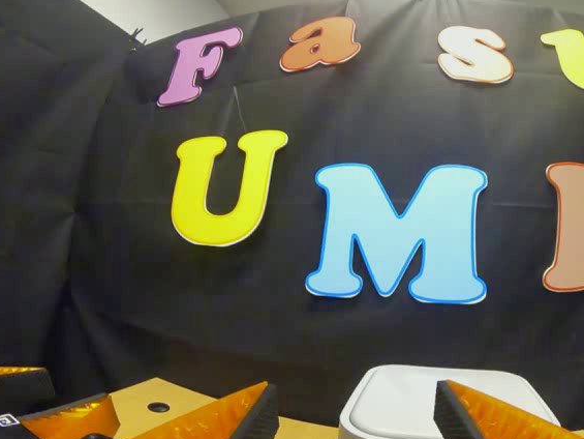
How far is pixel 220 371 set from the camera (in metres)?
0.69

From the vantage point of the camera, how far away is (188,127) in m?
0.82

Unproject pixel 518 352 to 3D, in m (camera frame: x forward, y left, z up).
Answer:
(0.477, -0.430, -0.291)

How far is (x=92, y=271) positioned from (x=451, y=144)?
3.310 ft

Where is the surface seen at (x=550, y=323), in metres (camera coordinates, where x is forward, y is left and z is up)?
(0.463, -0.495, -0.225)

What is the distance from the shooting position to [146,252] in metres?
0.79

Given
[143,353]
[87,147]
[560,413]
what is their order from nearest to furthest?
[560,413] < [143,353] < [87,147]

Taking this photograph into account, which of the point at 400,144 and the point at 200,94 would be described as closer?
the point at 400,144

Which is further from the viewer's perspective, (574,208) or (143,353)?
(143,353)

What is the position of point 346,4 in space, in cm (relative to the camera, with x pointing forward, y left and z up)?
(77.3, -11.7, 72.6)

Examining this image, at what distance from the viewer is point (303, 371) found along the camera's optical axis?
61.6cm

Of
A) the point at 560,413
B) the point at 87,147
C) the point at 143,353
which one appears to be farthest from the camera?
the point at 87,147

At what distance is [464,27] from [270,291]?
872 mm

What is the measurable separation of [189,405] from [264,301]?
36.4 centimetres

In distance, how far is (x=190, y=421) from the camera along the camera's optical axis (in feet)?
0.33

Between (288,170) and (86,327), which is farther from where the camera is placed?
(86,327)

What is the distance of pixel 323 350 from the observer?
1.982ft

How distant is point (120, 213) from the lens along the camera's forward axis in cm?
84.2

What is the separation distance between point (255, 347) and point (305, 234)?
0.29m

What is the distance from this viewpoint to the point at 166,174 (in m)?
0.80

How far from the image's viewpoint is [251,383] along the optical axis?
0.66 metres

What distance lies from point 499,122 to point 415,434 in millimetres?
645

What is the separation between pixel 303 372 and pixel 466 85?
0.78m
